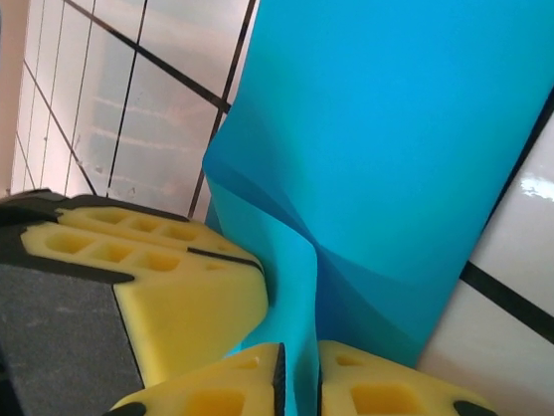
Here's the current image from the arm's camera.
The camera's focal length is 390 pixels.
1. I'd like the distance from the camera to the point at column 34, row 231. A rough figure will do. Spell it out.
Ten centimetres.
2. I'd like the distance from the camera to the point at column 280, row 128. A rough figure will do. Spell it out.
Twelve centimetres.
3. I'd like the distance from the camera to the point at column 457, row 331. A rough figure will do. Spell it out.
Eight centimetres.
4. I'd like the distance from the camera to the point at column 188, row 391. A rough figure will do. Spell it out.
Seven centimetres.
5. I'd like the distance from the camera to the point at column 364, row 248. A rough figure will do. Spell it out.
Nine centimetres.
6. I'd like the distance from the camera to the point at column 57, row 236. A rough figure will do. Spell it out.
Ten centimetres.
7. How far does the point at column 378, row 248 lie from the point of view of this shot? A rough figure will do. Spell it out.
Nine centimetres.
